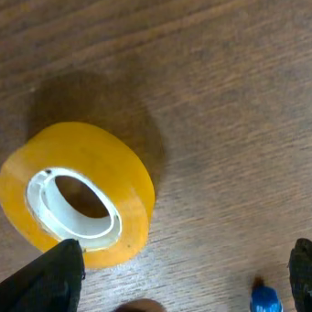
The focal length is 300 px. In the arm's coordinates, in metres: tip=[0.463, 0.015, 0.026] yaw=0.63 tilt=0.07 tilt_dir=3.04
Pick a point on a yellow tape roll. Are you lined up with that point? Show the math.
Yellow tape roll: at (75, 193)
Going straight down, the gripper lands at: (191, 195)
Gap right in the image: about -0.050 m
Gap up in the image: about 0.001 m
Image right, in the arm's axes = (cos(yaw), sin(yaw)) = (cos(0.63), sin(0.63)) = (0.808, 0.589)
Image up, in the arm's axes = (-sin(yaw), cos(yaw)) = (-0.589, 0.808)
Move = gap right * image right + gap up * image up = -0.050 * (0.808, 0.589) + 0.001 * (-0.589, 0.808) = (-0.041, -0.029) m
Target = tip + move = (0.463, 0.015) + (-0.041, -0.029) = (0.422, -0.014) m
Length of the move = sqrt((-0.041)^2 + (-0.029)^2) = 0.050 m
Lined up (within 0.02 m)? 0.050 >= 0.02, so no
